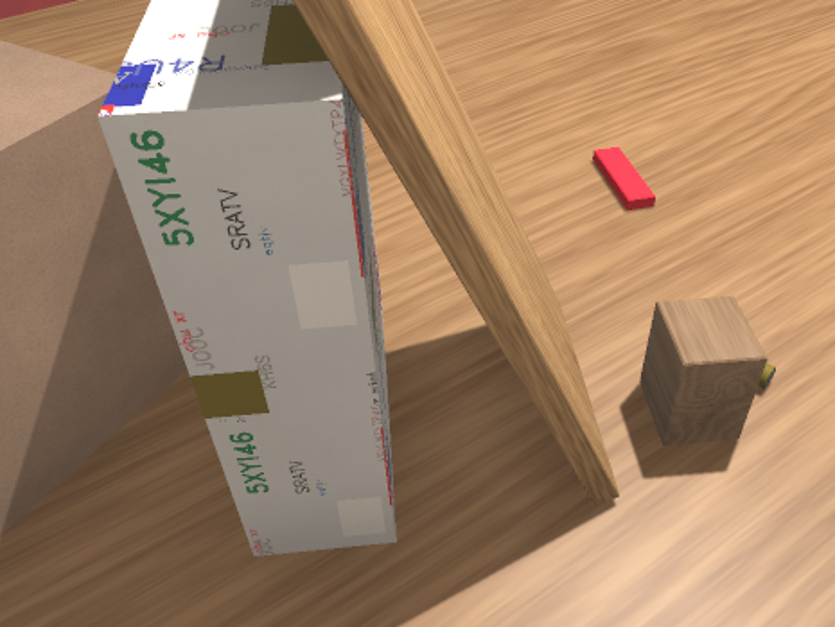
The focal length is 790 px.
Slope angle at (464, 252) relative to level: 90 deg
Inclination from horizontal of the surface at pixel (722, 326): 0 deg
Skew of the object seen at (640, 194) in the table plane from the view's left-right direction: 79 deg
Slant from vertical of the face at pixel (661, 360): 0 deg
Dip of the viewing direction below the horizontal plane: 42 deg
